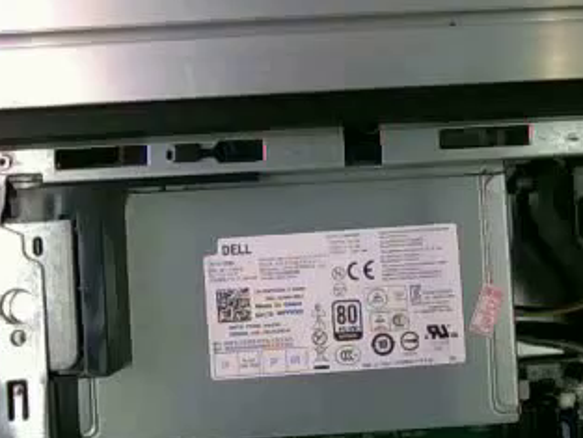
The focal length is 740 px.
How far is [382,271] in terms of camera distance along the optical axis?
224 mm

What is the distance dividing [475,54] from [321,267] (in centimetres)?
20.6

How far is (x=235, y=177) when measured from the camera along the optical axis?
22.0cm

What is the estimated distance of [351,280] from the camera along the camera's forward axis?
0.734 feet

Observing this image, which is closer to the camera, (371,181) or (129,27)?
(371,181)

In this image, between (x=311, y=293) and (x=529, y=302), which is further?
(x=529, y=302)

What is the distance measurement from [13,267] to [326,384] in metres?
0.097

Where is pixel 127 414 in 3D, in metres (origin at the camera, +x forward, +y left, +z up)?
(0.223, 0.049, -0.059)

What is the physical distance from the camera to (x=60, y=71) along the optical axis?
383 millimetres

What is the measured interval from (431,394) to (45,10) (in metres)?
0.283

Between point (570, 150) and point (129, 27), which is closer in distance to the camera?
point (570, 150)

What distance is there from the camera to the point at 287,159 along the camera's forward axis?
215mm

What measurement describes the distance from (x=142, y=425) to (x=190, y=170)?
7.8 cm

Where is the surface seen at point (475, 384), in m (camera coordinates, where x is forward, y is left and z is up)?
(0.223, -0.056, -0.050)

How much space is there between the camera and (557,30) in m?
0.381

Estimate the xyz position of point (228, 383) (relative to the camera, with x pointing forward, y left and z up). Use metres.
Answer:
(0.223, 0.019, -0.049)

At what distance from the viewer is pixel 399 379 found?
8.79 inches

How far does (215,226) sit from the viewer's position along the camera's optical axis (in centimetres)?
22.4

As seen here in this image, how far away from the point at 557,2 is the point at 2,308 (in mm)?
312

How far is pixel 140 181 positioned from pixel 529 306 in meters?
0.233

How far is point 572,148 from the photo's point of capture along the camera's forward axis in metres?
0.215
